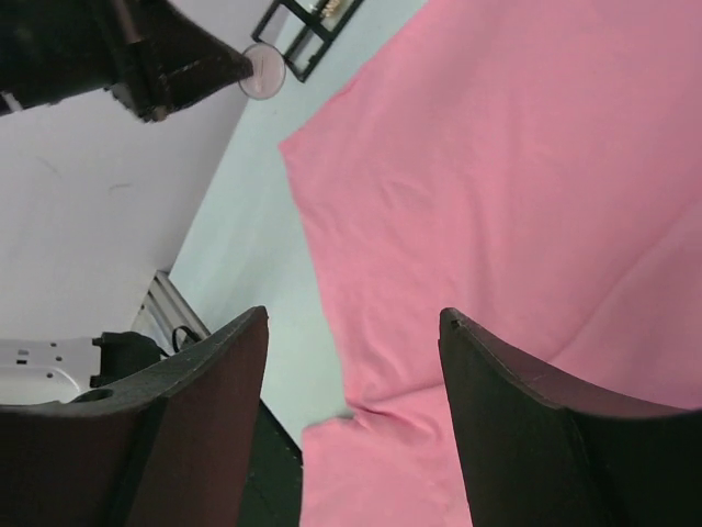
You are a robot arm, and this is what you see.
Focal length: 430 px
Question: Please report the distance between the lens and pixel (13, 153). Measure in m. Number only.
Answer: 0.586

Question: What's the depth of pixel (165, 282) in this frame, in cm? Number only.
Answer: 74.9

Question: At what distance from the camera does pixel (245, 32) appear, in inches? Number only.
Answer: 27.7

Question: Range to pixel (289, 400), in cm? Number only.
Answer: 45.8

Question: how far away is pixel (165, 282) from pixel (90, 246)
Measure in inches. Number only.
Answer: 5.1

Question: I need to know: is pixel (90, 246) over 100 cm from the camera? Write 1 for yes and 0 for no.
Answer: 0

